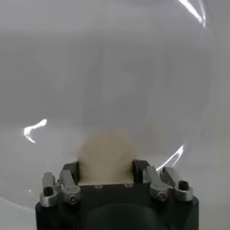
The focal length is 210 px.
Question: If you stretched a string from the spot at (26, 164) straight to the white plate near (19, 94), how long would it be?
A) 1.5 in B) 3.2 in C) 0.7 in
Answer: B)

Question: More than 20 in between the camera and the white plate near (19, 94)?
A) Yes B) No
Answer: B)

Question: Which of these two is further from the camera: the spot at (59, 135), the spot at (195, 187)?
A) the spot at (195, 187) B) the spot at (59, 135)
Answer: A)

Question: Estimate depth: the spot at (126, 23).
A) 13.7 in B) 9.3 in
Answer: B)

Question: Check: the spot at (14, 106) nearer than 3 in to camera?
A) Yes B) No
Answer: B)

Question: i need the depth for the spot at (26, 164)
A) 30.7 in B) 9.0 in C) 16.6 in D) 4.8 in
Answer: B)

